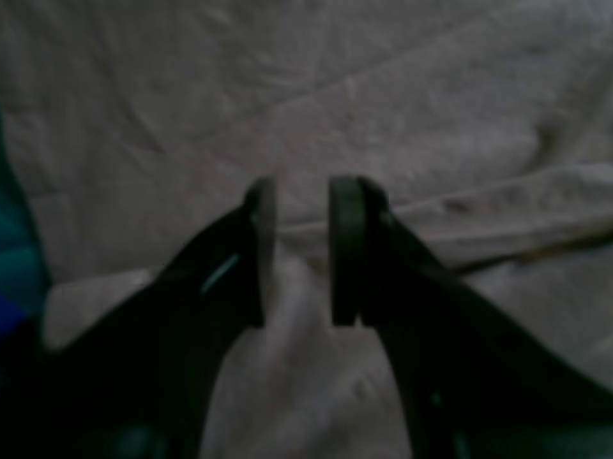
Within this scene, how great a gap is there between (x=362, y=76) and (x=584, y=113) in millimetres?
110

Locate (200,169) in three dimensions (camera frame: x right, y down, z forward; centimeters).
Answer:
(-5.3, -3.0, 17.5)

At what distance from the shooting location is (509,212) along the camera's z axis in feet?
0.543

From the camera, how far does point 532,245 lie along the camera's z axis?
16.4 cm

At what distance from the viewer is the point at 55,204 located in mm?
178

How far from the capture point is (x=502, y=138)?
16.7 cm

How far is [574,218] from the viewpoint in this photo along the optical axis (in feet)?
0.537

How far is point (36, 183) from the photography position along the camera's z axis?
0.586ft

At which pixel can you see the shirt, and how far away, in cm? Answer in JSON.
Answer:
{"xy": [408, 95], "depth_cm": 17.1}

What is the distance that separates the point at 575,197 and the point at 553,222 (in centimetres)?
1.6

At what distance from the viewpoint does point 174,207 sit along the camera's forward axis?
0.175 m

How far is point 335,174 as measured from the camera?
0.562ft

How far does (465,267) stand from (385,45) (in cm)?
11.7

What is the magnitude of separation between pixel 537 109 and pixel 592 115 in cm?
2.7

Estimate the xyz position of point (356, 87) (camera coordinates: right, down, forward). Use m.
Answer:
(0.025, -0.070, 0.172)
